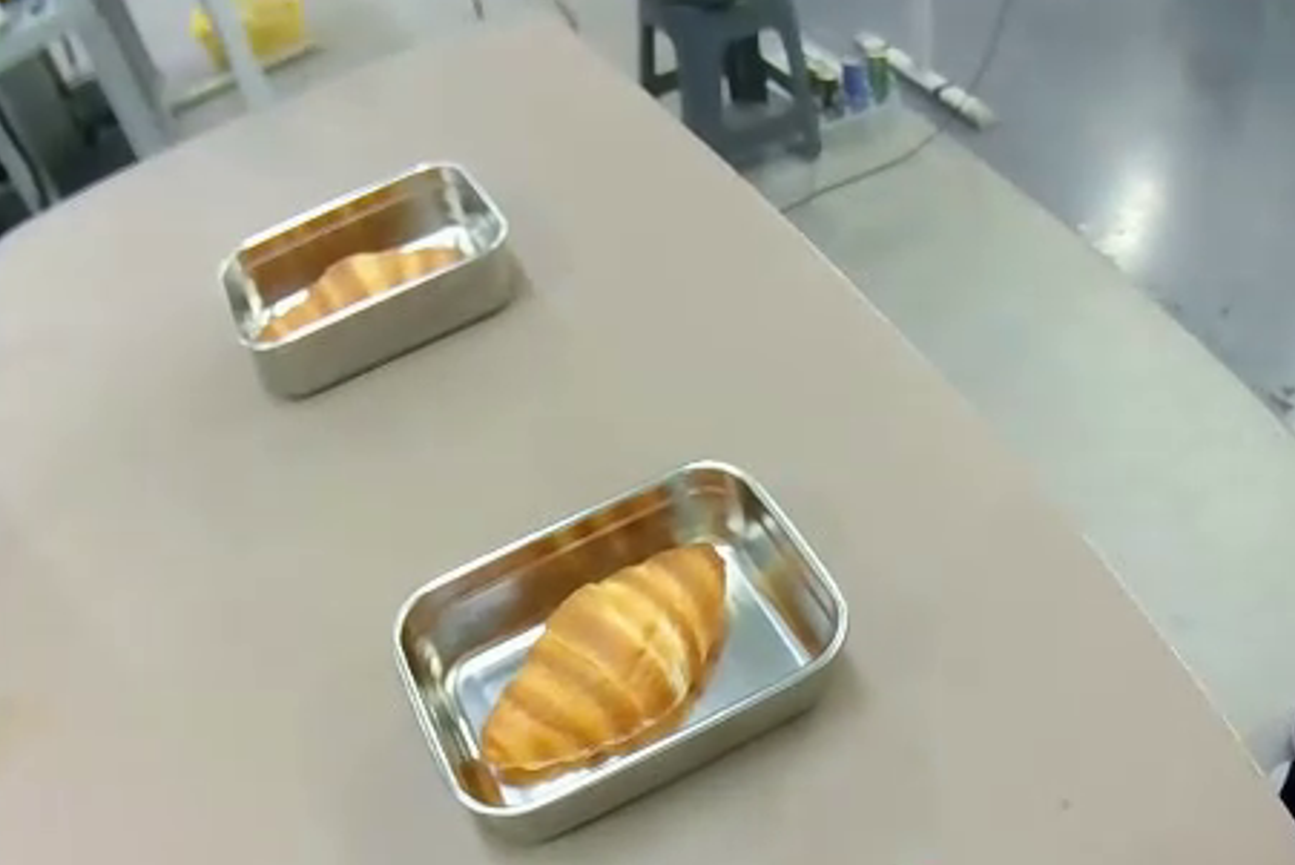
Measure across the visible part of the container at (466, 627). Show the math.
Real size ≈ 12.9 cm
Edges: (565, 522), (681, 772)
Size in pixels = √((681 − 565)² + (772 − 522)²) = 276 px
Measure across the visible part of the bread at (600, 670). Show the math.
Real size ≈ 12.1 cm
Edges: (486, 723), (723, 615)
Size in pixels = √((723 − 486)² + (723 − 615)²) = 260 px
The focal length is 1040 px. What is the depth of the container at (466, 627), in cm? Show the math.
Distance = focal length × real size / size in pixels = 1040 × 12.9 / 276 = 48.6 cm
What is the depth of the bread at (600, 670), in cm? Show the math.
Distance = focal length × real size / size in pixels = 1040 × 12.1 / 260 = 48.4 cm
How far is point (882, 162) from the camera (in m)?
2.094
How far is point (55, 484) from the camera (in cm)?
67.1
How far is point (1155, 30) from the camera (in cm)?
225.7
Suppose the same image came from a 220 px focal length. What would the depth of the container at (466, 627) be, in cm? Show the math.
Distance = focal length × real size / size in pixels = 220 × 12.9 / 276 = 10.3 cm
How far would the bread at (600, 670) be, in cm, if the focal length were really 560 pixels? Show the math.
Distance = focal length × real size / size in pixels = 560 × 12.1 / 260 = 26.1 cm
